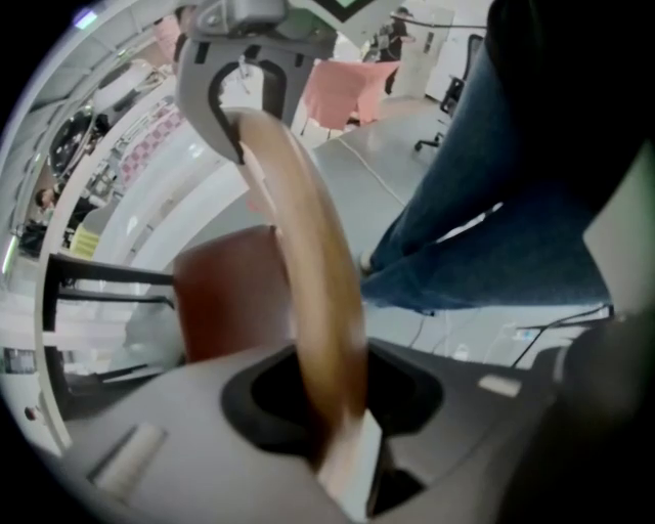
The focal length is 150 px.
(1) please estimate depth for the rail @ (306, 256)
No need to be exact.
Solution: 7 cm
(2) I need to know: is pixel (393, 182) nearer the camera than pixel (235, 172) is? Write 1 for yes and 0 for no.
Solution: 1
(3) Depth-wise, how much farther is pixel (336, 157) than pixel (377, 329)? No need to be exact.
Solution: 23 cm
